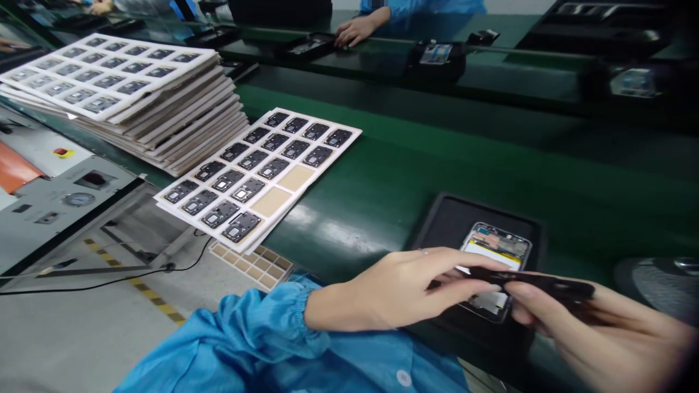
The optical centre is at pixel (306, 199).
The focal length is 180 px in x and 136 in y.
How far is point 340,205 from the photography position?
331 mm

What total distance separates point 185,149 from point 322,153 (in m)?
0.294

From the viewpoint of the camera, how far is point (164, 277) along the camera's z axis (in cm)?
103.3

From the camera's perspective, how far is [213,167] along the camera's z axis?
0.396 meters

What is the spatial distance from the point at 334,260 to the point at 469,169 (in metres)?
0.353

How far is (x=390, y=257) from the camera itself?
0.183m

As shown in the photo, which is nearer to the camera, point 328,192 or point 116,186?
point 328,192

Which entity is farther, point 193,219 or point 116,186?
point 116,186

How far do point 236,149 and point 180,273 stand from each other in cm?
110.8

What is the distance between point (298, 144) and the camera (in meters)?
0.402

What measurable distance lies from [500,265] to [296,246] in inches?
9.71

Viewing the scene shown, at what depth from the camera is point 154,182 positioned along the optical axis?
417mm

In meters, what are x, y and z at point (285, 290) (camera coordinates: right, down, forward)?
(-0.029, 0.163, 0.238)

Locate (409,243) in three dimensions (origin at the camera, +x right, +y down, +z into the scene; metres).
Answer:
(0.172, 0.098, 0.295)

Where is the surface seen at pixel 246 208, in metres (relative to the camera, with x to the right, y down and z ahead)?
(-0.116, 0.022, 0.337)

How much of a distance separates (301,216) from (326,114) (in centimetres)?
39.5

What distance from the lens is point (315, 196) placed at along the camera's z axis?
1.135 ft

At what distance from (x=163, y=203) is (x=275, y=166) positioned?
0.831 ft

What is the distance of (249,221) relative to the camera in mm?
321

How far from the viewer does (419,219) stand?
311 millimetres
